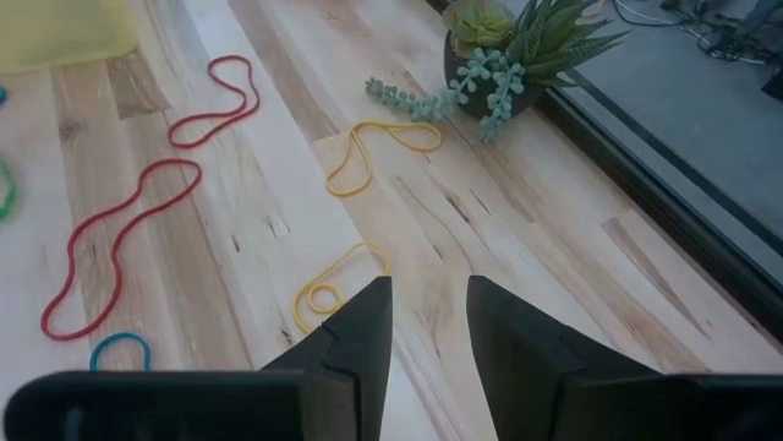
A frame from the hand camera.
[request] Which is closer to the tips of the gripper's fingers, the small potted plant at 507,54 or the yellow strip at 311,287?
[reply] The yellow strip
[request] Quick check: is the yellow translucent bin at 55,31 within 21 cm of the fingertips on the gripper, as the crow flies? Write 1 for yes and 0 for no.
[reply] 0
